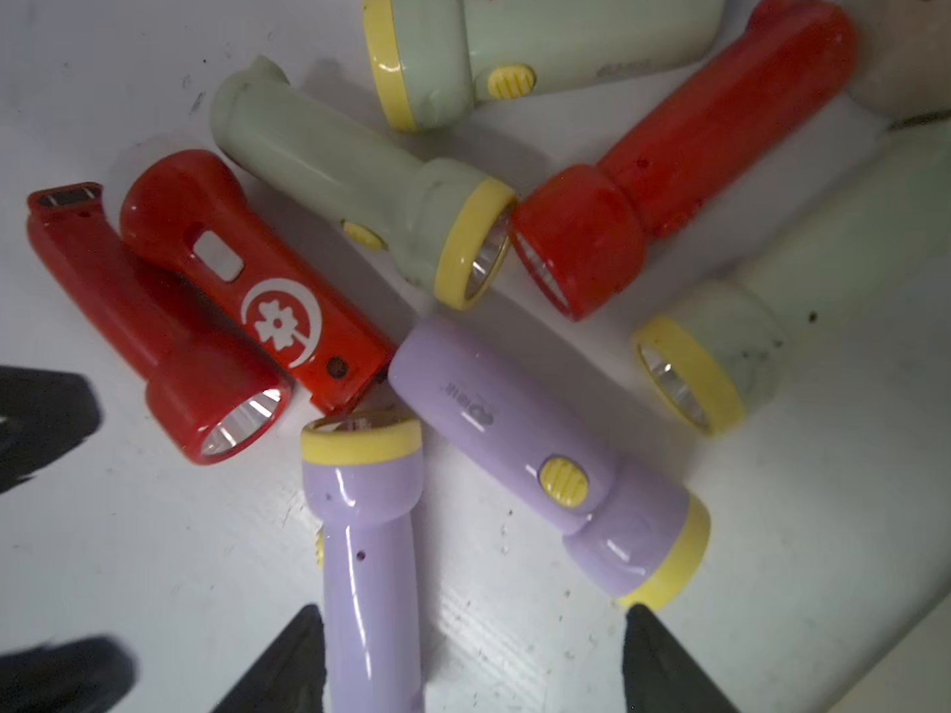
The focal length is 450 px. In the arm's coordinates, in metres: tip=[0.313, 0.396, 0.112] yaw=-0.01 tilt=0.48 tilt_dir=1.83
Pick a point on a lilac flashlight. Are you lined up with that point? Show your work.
Lilac flashlight: pixel (632, 522)
Where the gripper would land: (507, 499)
Error right in the image ≈ 0.043 m
Error up in the image ≈ 0.006 m (measured in the arm's xy plane; from this camera angle, the point appears below the landing spot)
Image right, in the arm's axes = (cos(yaw), sin(yaw)) = (cos(-0.01), sin(-0.01)) = (1.000, -0.010)
Image up, in the arm's axes = (-sin(yaw), cos(yaw)) = (0.010, 1.000)
Move = error right * image right + error up * image up = 0.043 * (1.000, -0.010) + 0.006 * (0.010, 1.000) = (0.043, 0.006) m
Goal = tip + move = (0.313, 0.396) + (0.043, 0.006) = (0.356, 0.402) m
Distance to move = sqrt(0.043^2 + 0.006^2) = 0.043 m
Lined up (within 0.02 m)? 0.043 >= 0.02, so no
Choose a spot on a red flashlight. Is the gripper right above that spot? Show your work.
Red flashlight: pixel (587, 225)
Where the gripper would land: (507, 499)
Error right in the image ≈ 0.027 m
Error up in the image ≈ 0.094 m
Image right, in the arm's axes = (cos(yaw), sin(yaw)) = (cos(-0.01), sin(-0.01)) = (1.000, -0.010)
Image up, in the arm's axes = (-sin(yaw), cos(yaw)) = (0.010, 1.000)
Move = error right * image right + error up * image up = 0.027 * (1.000, -0.010) + 0.094 * (0.010, 1.000) = (0.028, 0.094) m
Goal = tip + move = (0.313, 0.396) + (0.028, 0.094) = (0.341, 0.490) m
Distance to move = sqrt(0.028^2 + 0.094^2) = 0.098 m
Lined up (within 0.02 m)? 0.098 >= 0.02, so no
